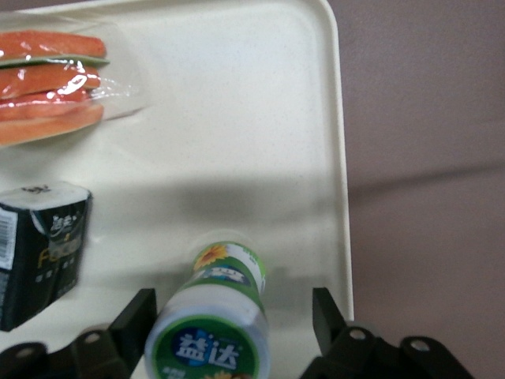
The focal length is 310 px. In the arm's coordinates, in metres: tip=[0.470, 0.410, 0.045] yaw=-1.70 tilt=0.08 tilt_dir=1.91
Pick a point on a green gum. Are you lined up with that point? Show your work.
Green gum: pixel (215, 323)
Where the gripper would land: (236, 294)
Gap right in the image ≈ -0.005 m
Gap up in the image ≈ 0.005 m, after correcting for the viewing angle (in raw pixels, the point is below the landing spot)
Image right, in the arm's axes = (cos(yaw), sin(yaw)) = (cos(-1.70), sin(-1.70)) = (-0.129, -0.992)
Image up, in the arm's axes = (-sin(yaw), cos(yaw)) = (0.992, -0.129)
Move = gap right × image right + gap up × image up = -0.005 × (-0.129, -0.992) + 0.005 × (0.992, -0.129) = (0.006, 0.004) m
New position = tip + move = (0.470, 0.410) + (0.006, 0.004) = (0.476, 0.414) m
Distance to move = √(0.006² + 0.004²) = 0.007 m
Lined up (within 0.02 m)? 0.007 < 0.02, so yes
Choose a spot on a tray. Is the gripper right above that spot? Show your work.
Tray: pixel (261, 118)
Where the gripper would land: (236, 294)
Gap right in the image ≈ 0.010 m
Gap up in the image ≈ 0.090 m
Image right, in the arm's axes = (cos(yaw), sin(yaw)) = (cos(-1.70), sin(-1.70)) = (-0.129, -0.992)
Image up, in the arm's axes = (-sin(yaw), cos(yaw)) = (0.992, -0.129)
Move = gap right × image right + gap up × image up = 0.010 × (-0.129, -0.992) + 0.090 × (0.992, -0.129) = (0.088, -0.022) m
New position = tip + move = (0.470, 0.410) + (0.088, -0.022) = (0.558, 0.388) m
Distance to move = √(0.088² + (-0.022)²) = 0.091 m
Lined up (within 0.02 m)? 0.091 ≥ 0.02, so no
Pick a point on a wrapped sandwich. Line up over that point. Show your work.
Wrapped sandwich: pixel (51, 83)
Where the gripper would land: (236, 294)
Gap right in the image ≈ -0.094 m
Gap up in the image ≈ 0.108 m
Image right, in the arm's axes = (cos(yaw), sin(yaw)) = (cos(-1.70), sin(-1.70)) = (-0.129, -0.992)
Image up, in the arm's axes = (-sin(yaw), cos(yaw)) = (0.992, -0.129)
Move = gap right × image right + gap up × image up = -0.094 × (-0.129, -0.992) + 0.108 × (0.992, -0.129) = (0.119, 0.079) m
New position = tip + move = (0.470, 0.410) + (0.119, 0.079) = (0.589, 0.489) m
Distance to move = √(0.119² + 0.079²) = 0.143 m
Lined up before moving (within 0.02 m)? 0.143 ≥ 0.02, so no
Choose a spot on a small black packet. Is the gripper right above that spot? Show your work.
Small black packet: pixel (39, 252)
Where the gripper would land: (236, 294)
Gap right in the image ≈ -0.110 m
Gap up in the image ≈ 0.019 m
Image right, in the arm's axes = (cos(yaw), sin(yaw)) = (cos(-1.70), sin(-1.70)) = (-0.129, -0.992)
Image up, in the arm's axes = (-sin(yaw), cos(yaw)) = (0.992, -0.129)
Move = gap right × image right + gap up × image up = -0.110 × (-0.129, -0.992) + 0.019 × (0.992, -0.129) = (0.033, 0.107) m
New position = tip + move = (0.470, 0.410) + (0.033, 0.107) = (0.503, 0.517) m
Distance to move = √(0.033² + 0.107²) = 0.112 m
Lined up (within 0.02 m)? 0.112 ≥ 0.02, so no
